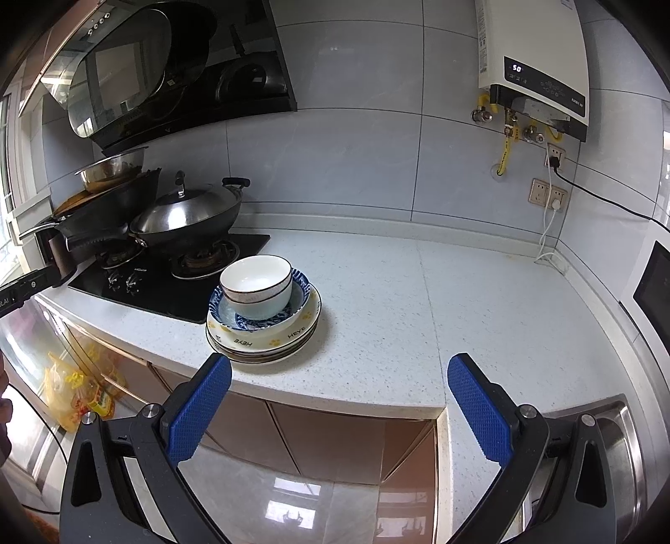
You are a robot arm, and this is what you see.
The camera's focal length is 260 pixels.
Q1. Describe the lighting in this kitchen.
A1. Bright, with daylight from the left

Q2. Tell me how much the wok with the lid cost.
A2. I can't tell what the wok cost from a photo.

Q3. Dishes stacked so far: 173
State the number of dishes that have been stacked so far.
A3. 173 dishes

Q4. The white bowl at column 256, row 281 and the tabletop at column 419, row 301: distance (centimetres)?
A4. around 34.3 cm

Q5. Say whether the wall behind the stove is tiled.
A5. Yes, it's tiled.

